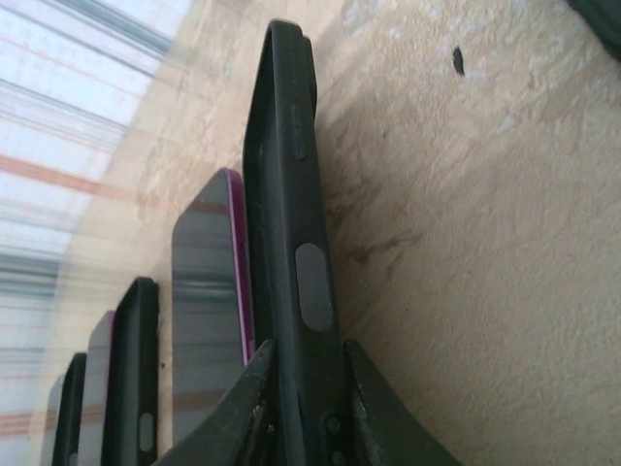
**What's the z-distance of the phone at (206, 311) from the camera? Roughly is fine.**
18 cm

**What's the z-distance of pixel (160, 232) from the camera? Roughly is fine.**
28 cm

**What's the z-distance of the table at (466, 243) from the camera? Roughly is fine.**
9 cm

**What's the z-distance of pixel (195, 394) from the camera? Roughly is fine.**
17 cm

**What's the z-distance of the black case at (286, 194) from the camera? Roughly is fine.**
9 cm

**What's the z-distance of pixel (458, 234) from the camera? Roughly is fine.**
10 cm

